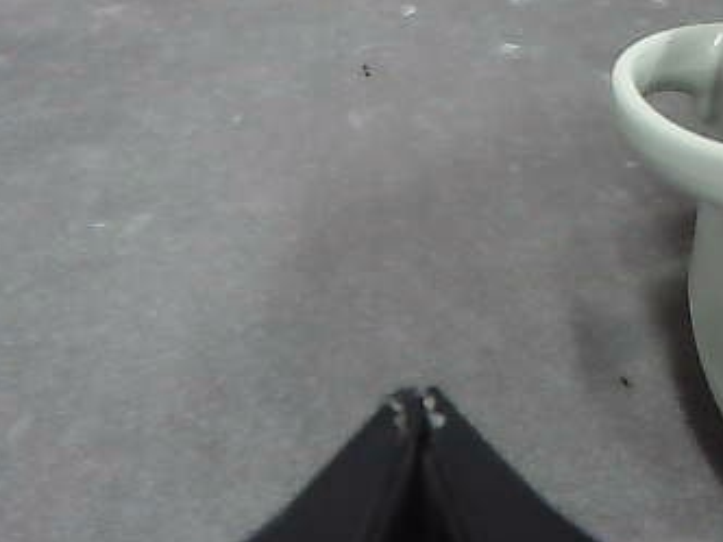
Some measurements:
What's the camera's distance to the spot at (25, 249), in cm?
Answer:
Approximately 40.8 cm
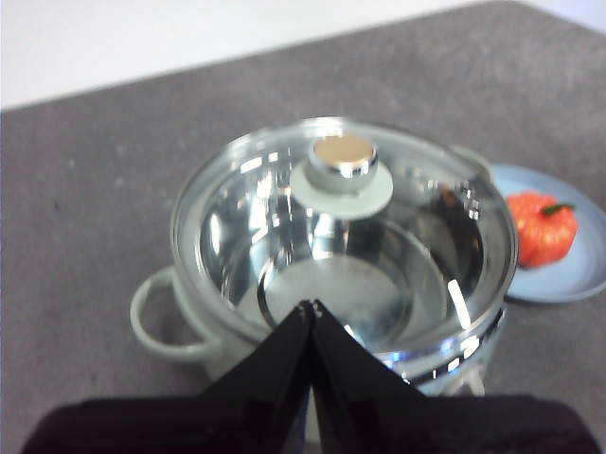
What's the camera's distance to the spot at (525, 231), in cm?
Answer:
Approximately 41.4 cm
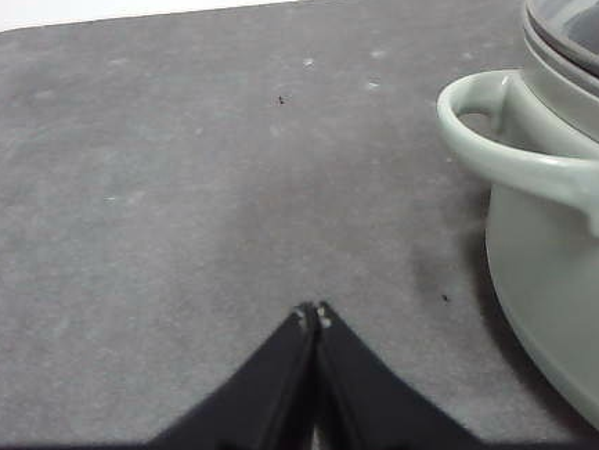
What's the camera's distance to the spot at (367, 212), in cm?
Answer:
Approximately 37.2 cm
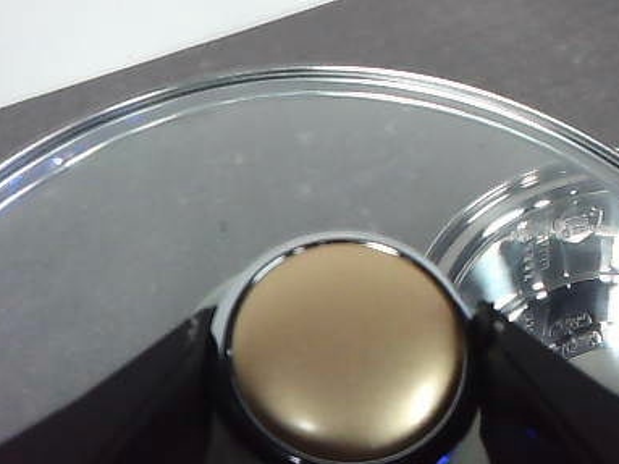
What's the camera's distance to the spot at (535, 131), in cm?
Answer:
Approximately 19.9 cm
